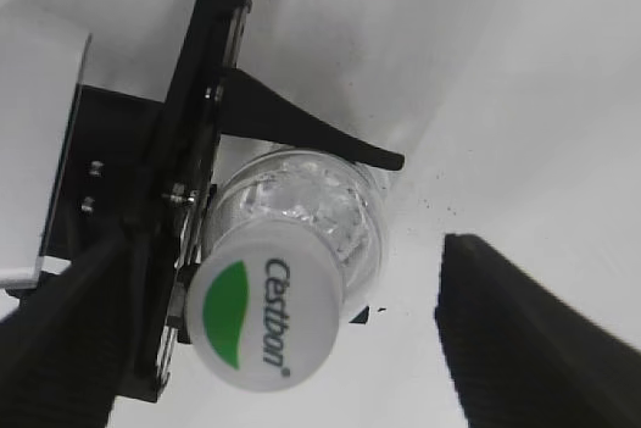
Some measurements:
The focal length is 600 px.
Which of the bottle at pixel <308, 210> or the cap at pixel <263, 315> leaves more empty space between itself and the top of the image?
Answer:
the cap
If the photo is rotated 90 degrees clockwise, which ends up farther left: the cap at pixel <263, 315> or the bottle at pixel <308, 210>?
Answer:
the cap
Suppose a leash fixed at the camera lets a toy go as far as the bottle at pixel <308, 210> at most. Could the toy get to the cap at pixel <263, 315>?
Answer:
yes
